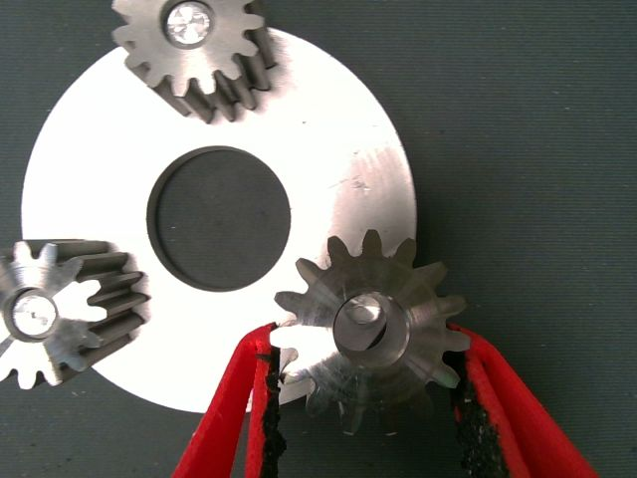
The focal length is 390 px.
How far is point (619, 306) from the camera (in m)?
0.147
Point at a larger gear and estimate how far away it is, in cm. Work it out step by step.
Pixel: (202, 52)
Endpoints: (126, 60), (273, 60)
Apparent size = 273 - 126 = 147 px
Physical size ≈ 4.5 cm
Depth = focal length × physical size / apparent size = 390 × 4.5 / 147 = 11.9 cm
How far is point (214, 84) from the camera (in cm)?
11.0
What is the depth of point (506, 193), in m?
0.145
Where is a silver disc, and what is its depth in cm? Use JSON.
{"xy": [319, 129], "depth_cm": 13.6}
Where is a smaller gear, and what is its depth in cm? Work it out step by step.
Pixel: (67, 298)
Endpoints: (73, 240), (73, 374)
Apparent size = 374 - 240 = 134 px
Physical size ≈ 4.0 cm
Depth = focal length × physical size / apparent size = 390 × 4.0 / 134 = 11.6 cm
